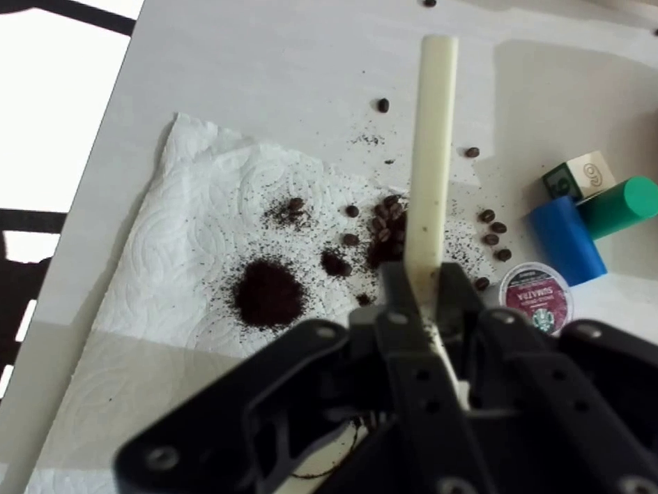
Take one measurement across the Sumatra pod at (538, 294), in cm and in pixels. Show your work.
Real size ≈ 4.7 cm
Opposite edges: (504, 274), (570, 313)
Apparent size = √((570 − 504)² + (313 − 274)²) = 77 px
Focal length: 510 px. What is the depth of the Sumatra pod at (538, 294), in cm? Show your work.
Distance = focal length × real size ÷ apparent size = 510 × 4.7 ÷ 77 = 31.1 cm
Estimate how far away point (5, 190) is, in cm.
110.3
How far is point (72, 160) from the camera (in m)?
1.146
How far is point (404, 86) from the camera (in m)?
0.385
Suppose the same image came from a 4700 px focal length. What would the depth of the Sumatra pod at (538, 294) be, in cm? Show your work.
Distance = focal length × real size ÷ apparent size = 4700 × 4.7 ÷ 77 = 286.9 cm
